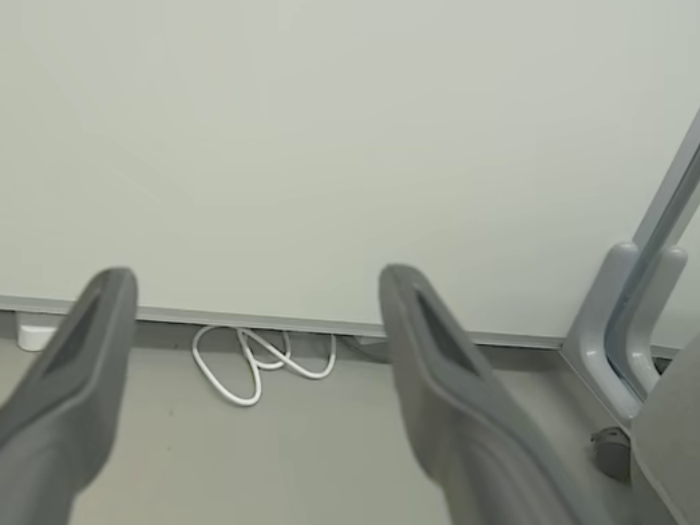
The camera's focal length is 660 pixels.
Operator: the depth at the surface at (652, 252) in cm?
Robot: 92.9
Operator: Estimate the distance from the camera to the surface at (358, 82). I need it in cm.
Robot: 70.2
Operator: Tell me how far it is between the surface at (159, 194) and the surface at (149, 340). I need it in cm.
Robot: 23.6
